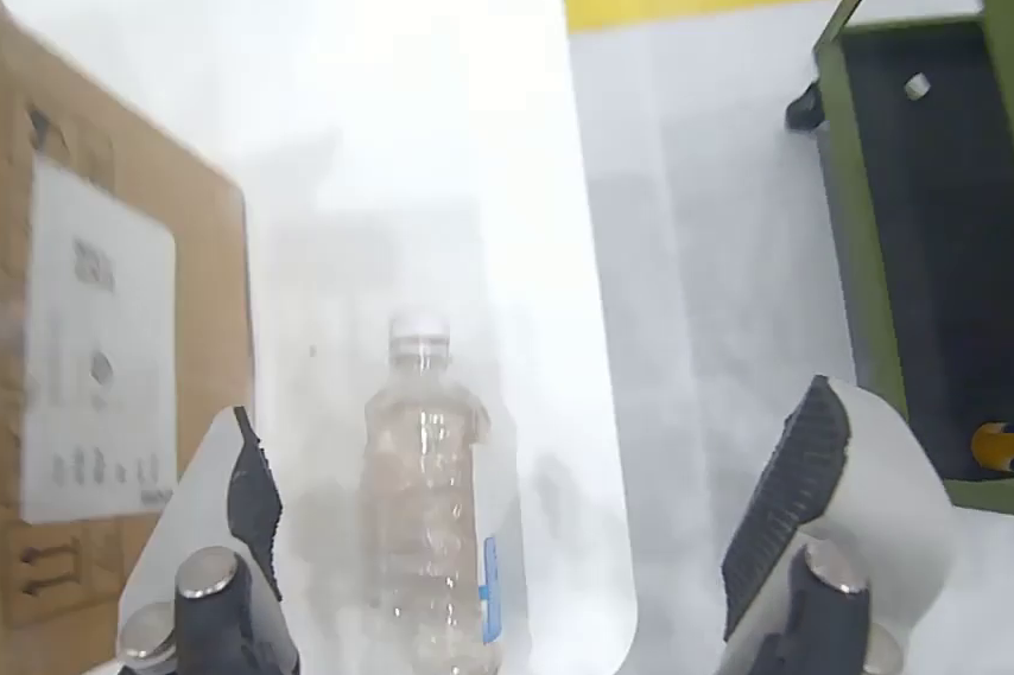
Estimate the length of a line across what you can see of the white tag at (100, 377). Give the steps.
Real span ≈ 12.6 cm
Edge pixels: (97, 518), (104, 193)
Apparent span = √((104 - 97)² + (518 - 193)²) = 325 px
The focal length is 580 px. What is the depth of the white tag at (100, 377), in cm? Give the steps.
Depth = focal length · real span / apparent span = 580 · 12.6 / 325 = 22.5 cm
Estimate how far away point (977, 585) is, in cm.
84.5
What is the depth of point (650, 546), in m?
0.887
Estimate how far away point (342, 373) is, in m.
0.326
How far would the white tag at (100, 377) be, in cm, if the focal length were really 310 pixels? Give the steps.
Depth = focal length · real span / apparent span = 310 · 12.6 / 325 = 12.0 cm
